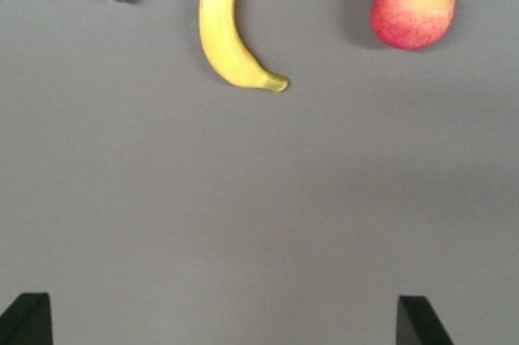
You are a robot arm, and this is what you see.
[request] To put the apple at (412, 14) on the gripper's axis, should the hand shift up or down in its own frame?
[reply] up
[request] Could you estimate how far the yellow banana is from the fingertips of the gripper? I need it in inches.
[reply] 16.9
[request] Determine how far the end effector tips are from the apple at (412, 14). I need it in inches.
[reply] 16.5
